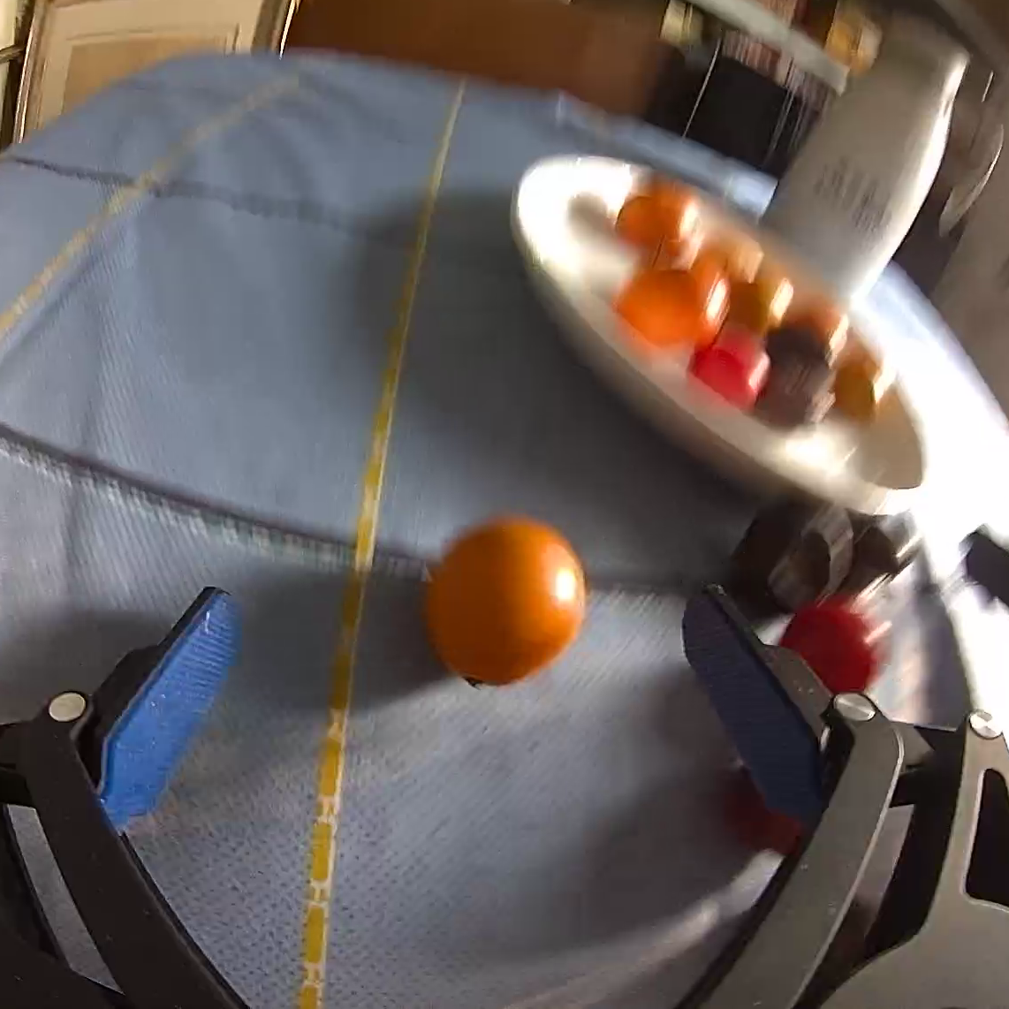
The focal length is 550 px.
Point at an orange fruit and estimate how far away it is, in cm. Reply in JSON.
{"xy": [504, 603], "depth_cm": 10.5}
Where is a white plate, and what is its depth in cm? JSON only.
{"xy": [868, 468], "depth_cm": 21.5}
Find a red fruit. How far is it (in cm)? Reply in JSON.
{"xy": [829, 632], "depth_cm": 12.6}
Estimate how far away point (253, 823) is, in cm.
9.0
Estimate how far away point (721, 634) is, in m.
0.093
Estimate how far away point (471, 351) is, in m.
0.205
